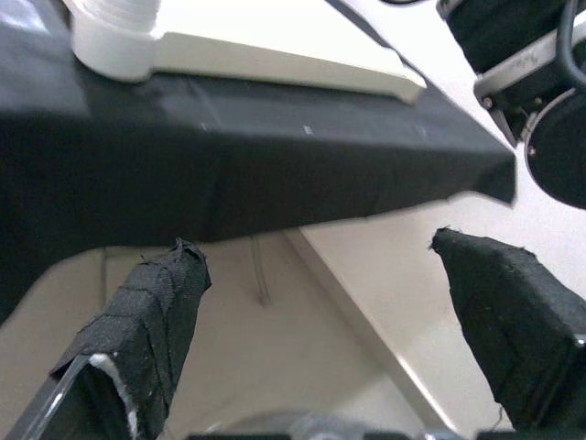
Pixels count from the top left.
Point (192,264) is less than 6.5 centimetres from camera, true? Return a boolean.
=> false
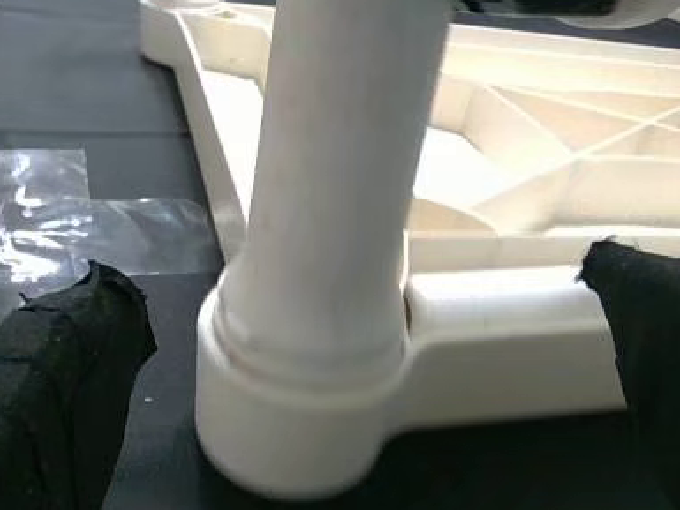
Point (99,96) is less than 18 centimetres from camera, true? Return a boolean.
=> false
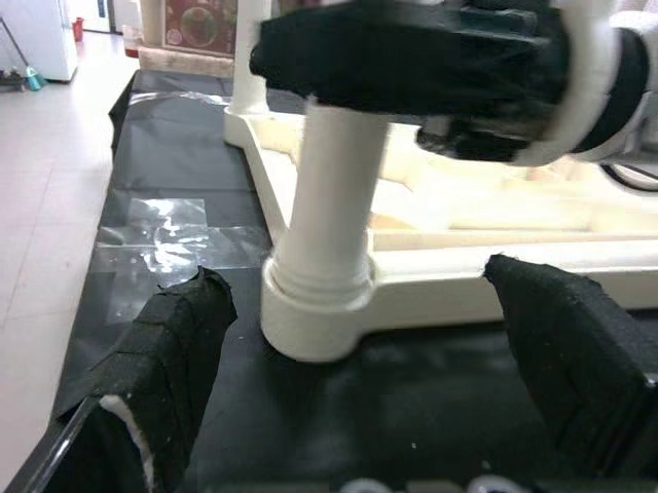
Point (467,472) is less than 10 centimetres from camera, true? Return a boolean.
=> false
